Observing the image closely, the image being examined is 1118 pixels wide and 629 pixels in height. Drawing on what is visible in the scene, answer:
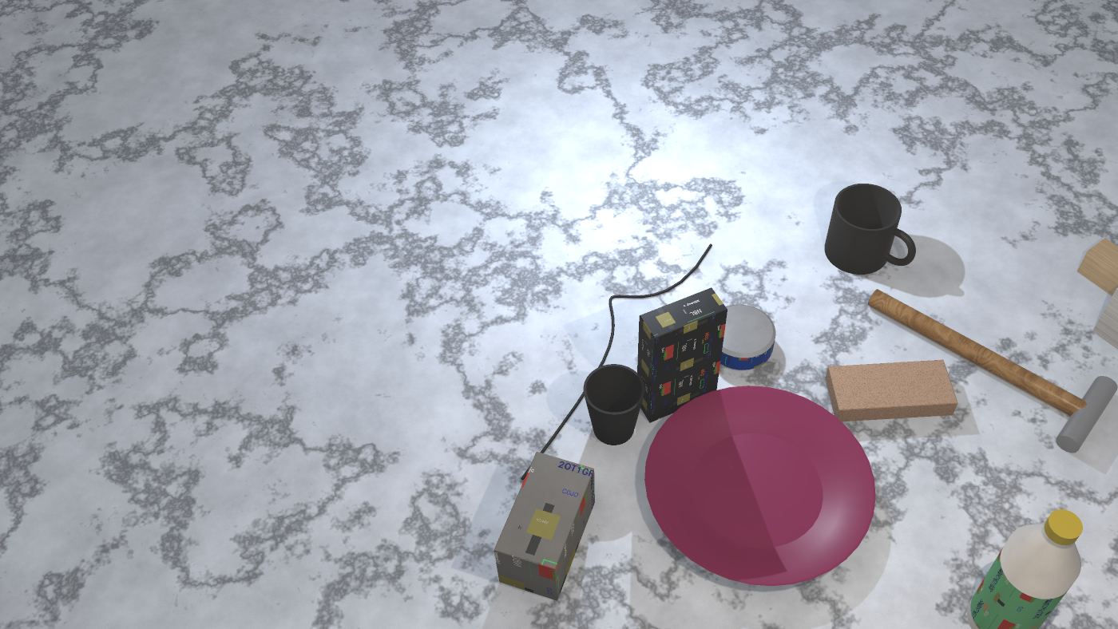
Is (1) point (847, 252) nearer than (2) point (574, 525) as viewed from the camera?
No

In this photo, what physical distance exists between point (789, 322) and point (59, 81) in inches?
48.66

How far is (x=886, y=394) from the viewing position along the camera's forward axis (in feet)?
4.352

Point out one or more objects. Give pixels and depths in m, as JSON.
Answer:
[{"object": "hammer", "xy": [1009, 371], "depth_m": 1.346}, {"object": "mug", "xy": [864, 243], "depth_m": 1.434}]

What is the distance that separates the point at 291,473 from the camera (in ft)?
4.322

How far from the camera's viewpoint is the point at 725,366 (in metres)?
1.388

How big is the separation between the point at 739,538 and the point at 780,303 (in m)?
0.354

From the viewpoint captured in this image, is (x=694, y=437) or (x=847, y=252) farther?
(x=847, y=252)

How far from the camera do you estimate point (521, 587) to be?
1.211 metres

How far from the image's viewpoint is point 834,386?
1336 millimetres

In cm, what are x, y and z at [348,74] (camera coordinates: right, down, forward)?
(-34.1, -38.9, 178.2)

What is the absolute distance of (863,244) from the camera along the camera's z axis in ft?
4.709

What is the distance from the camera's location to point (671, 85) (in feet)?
5.703

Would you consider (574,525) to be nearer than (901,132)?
Yes

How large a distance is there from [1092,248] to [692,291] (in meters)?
0.524

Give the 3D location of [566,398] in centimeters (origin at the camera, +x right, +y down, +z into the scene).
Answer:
(0.9, 10.5, 137.2)

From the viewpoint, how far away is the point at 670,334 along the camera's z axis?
48.02 inches

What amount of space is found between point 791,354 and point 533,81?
0.647 m
